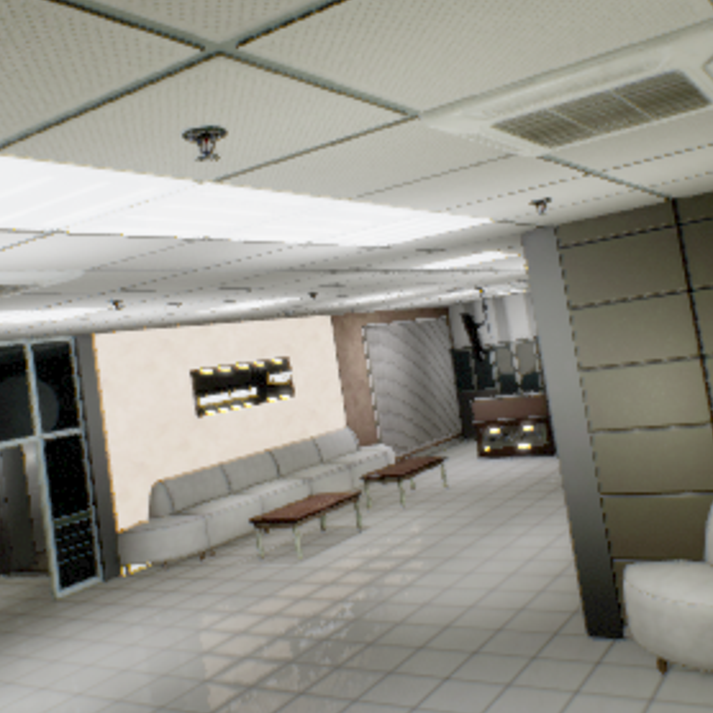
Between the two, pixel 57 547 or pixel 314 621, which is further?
pixel 57 547

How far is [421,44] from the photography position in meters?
2.09

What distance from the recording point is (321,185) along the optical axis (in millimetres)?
3698

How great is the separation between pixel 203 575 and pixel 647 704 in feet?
21.0

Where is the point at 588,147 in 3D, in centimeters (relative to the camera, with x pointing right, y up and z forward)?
(107, 97, 372)

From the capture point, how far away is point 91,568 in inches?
437

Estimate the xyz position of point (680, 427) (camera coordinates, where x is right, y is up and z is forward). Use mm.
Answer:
(2437, -503, 6252)

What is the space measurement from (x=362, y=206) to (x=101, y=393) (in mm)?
7932

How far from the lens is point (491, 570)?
8.99m

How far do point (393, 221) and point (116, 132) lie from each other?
289 centimetres

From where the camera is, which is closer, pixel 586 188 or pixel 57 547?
pixel 586 188

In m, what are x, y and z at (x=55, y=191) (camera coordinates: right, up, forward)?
(-1.14, 0.64, 3.07)

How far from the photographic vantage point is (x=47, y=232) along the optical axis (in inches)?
153

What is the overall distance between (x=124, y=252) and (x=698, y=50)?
3.40m

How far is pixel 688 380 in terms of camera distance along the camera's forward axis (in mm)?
6187

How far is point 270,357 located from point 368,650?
789cm

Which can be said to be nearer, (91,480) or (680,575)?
(680,575)

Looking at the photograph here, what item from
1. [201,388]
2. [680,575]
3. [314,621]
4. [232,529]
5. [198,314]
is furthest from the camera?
[201,388]

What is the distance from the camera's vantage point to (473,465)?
16148 mm

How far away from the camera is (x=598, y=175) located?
460 centimetres

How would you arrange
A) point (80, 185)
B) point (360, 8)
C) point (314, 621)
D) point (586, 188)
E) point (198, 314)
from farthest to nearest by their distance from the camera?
point (198, 314) → point (314, 621) → point (586, 188) → point (80, 185) → point (360, 8)

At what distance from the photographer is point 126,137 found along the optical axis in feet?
8.26

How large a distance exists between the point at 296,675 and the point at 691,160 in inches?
196
